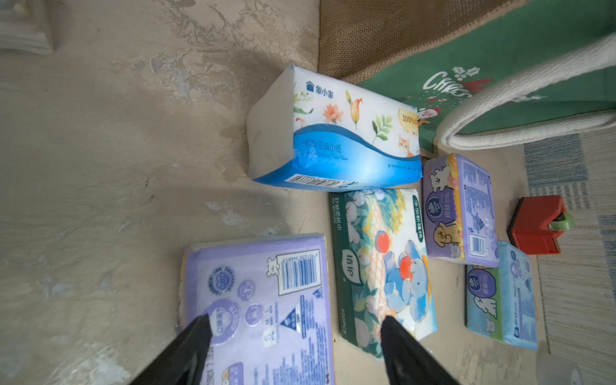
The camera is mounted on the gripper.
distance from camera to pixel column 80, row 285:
13.7 cm
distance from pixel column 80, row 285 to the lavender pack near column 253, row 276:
11.1 cm
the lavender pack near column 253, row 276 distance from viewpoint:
13.2 cm
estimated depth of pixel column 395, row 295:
19.3 cm
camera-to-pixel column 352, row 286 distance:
20.5 cm
